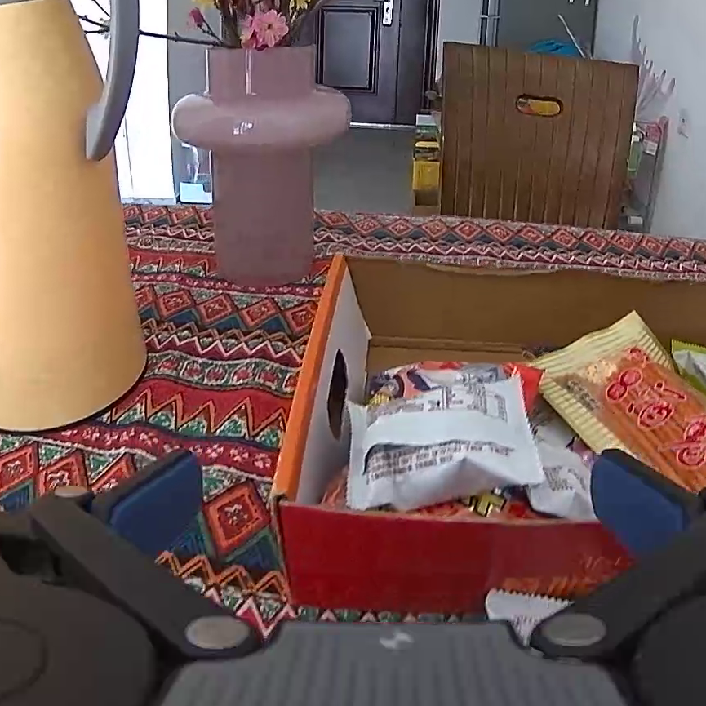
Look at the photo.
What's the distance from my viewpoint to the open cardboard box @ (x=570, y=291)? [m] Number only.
0.408
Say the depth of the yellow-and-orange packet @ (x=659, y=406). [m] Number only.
0.311
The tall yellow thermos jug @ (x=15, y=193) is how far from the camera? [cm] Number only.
26.5
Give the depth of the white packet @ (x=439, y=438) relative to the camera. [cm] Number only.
22.9
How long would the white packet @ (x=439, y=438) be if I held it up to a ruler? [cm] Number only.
7.2
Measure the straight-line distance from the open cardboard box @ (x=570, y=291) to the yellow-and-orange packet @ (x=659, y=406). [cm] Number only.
11.9
